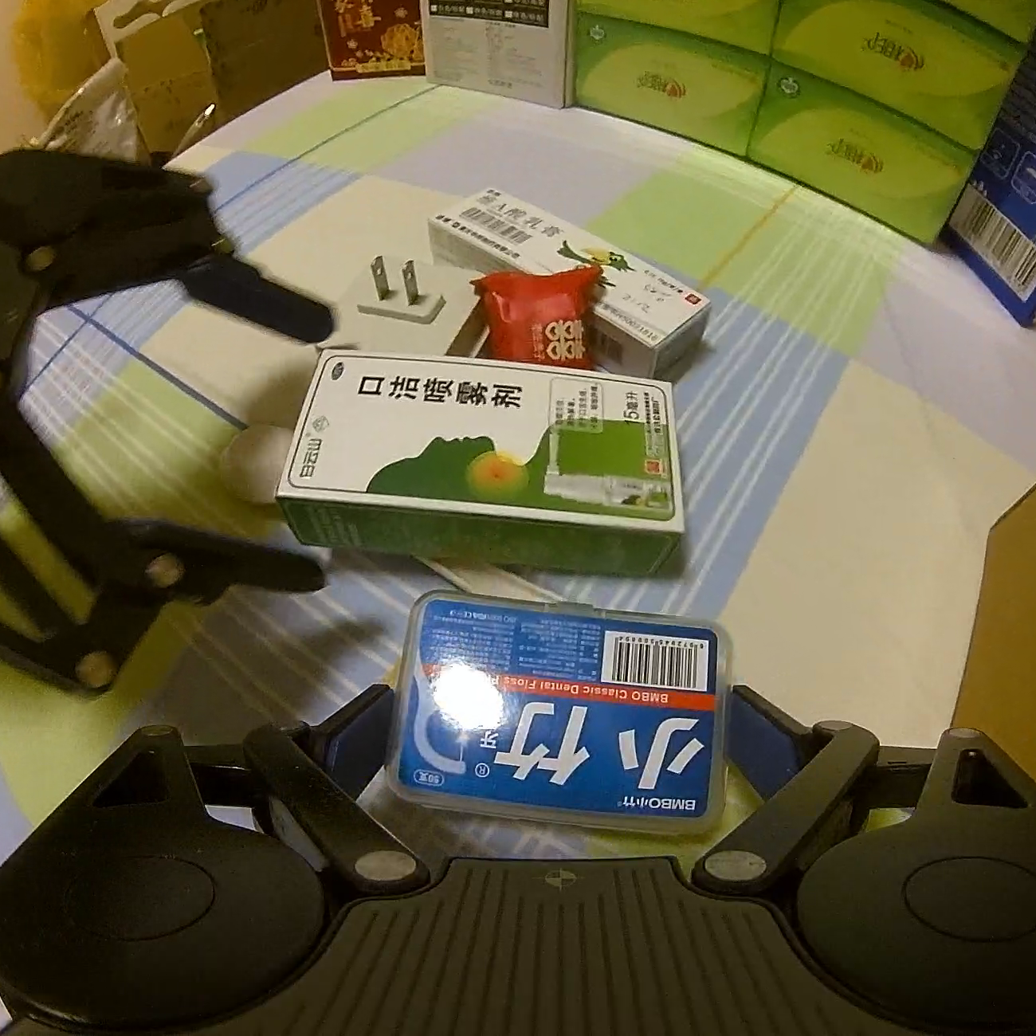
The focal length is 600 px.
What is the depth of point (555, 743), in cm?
12.1
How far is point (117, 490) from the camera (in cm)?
19.5
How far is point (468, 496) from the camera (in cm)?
15.4
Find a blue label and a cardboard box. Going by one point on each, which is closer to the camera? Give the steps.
Blue label: pixel (541, 710), depth ~ 12.3 cm
Cardboard box: pixel (531, 465), depth ~ 16.0 cm
Compare the depths: 12.3 < 16.0
Closer to the camera: blue label
